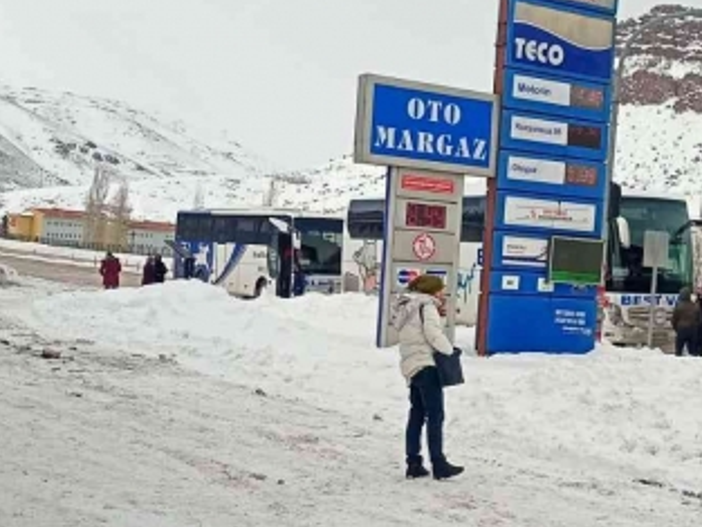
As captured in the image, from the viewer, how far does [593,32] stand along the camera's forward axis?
19.3m

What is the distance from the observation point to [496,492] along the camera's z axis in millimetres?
8551

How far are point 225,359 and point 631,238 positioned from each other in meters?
9.89

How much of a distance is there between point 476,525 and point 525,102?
12.4m

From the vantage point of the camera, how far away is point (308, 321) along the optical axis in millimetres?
22768

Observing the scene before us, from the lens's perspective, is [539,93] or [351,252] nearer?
[539,93]

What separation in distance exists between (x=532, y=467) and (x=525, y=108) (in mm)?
10103

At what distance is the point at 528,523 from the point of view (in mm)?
7486

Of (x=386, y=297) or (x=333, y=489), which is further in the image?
(x=386, y=297)

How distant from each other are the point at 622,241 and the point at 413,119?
7.42 m

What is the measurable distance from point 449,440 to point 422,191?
24.1 feet

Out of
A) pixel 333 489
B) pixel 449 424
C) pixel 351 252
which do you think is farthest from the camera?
pixel 351 252

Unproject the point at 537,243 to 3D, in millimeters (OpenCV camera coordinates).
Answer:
(3132, -344, 18765)

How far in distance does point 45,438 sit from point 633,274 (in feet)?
51.1

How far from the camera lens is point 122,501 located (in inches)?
310

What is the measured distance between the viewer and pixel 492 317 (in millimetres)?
18356

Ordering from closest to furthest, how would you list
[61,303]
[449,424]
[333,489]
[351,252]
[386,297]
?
1. [333,489]
2. [449,424]
3. [386,297]
4. [61,303]
5. [351,252]

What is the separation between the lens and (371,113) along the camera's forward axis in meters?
17.2

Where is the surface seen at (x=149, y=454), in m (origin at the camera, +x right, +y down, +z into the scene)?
(-1.69, 1.61, 9.79)

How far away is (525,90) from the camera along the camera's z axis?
18.7 meters

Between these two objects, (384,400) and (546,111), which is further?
(546,111)

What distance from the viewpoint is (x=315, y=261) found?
37420 mm

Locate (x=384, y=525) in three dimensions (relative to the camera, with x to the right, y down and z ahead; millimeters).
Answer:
(221, 1698, 7295)
